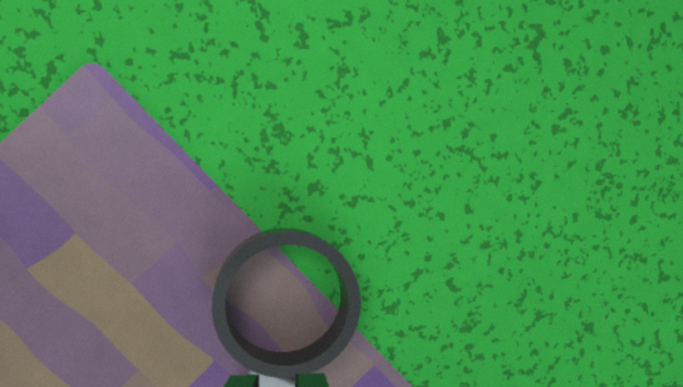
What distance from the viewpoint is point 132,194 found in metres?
0.287

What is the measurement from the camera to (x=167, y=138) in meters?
0.291

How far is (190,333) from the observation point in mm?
297

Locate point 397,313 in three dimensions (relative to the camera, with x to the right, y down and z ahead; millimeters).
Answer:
(38, 83, 329)

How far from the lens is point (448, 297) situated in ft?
1.103

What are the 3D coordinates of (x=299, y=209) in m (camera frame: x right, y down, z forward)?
(-0.028, 0.011, 0.312)

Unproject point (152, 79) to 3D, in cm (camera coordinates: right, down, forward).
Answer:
(-11.6, -6.9, 29.0)

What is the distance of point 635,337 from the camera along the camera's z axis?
369 millimetres

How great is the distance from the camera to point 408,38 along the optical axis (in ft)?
1.061

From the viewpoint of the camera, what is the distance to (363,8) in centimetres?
31.7

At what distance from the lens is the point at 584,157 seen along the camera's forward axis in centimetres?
35.4

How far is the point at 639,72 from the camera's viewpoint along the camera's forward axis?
0.360 meters

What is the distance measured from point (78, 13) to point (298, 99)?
138 millimetres

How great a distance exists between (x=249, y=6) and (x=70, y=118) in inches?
5.01
